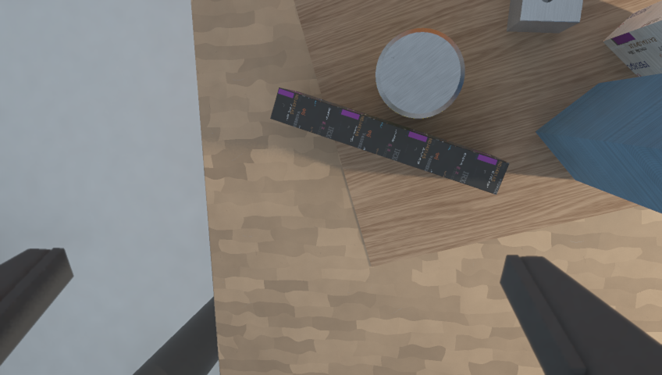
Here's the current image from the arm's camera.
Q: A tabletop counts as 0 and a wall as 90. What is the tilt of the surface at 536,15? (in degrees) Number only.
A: 0
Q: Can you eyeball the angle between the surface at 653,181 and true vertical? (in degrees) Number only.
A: 0
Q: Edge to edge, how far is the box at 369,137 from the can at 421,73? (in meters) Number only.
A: 0.01
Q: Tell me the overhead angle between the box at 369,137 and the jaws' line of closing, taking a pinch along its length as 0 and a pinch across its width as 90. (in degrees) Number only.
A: 17
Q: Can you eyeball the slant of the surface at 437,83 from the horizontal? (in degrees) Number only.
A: 0
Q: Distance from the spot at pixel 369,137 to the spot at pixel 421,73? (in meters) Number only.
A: 0.08
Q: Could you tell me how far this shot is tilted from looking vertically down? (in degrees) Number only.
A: 13
